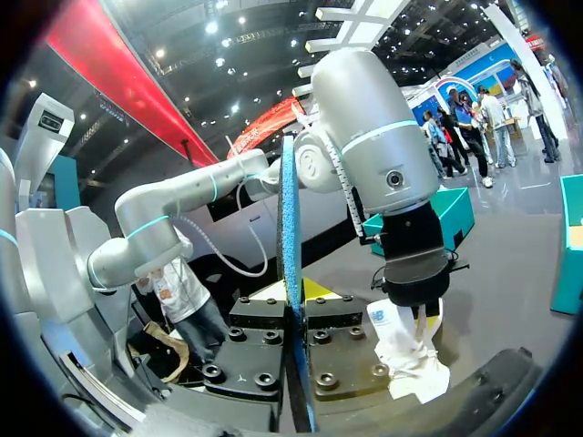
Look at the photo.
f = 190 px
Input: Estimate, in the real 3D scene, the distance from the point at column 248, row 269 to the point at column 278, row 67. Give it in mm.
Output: 6297 mm
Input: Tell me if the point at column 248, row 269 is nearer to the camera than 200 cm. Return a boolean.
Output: false
